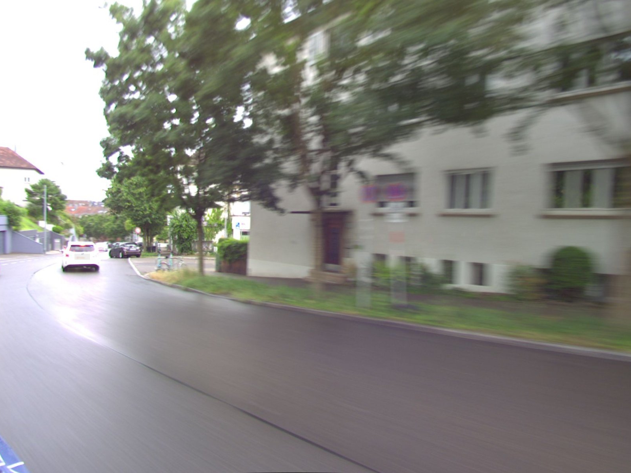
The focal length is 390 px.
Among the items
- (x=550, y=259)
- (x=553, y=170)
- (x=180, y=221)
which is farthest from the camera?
(x=180, y=221)

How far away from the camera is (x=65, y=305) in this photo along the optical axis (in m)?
9.51

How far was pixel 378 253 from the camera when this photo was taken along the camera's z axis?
46.1 feet

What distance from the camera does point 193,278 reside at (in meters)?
15.2

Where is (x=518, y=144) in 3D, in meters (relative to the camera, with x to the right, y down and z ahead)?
(5.50, -2.43, 11.01)

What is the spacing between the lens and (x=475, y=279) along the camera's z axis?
12.0m

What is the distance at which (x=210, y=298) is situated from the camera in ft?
41.0

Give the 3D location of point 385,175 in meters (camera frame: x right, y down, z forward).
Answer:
(2.42, -2.07, 13.90)

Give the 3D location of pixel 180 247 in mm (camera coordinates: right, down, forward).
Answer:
(-13586, 1062, 38951)

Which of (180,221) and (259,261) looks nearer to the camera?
(259,261)

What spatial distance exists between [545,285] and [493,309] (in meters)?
2.73

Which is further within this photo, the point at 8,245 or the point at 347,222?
the point at 8,245

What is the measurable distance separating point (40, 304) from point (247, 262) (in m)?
10.5

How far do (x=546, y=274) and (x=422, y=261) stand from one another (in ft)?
11.3

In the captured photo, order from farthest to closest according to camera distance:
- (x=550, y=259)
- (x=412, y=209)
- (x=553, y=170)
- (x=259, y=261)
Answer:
1. (x=259, y=261)
2. (x=412, y=209)
3. (x=553, y=170)
4. (x=550, y=259)

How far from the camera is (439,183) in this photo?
1255 centimetres

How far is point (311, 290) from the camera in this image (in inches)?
471

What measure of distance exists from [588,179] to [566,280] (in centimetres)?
709

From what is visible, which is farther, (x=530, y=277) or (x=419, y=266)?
(x=419, y=266)

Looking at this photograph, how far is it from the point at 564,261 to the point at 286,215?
10.4 meters

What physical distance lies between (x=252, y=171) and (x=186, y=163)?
522cm

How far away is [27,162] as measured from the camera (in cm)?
6832

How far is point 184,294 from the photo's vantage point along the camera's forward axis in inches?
526
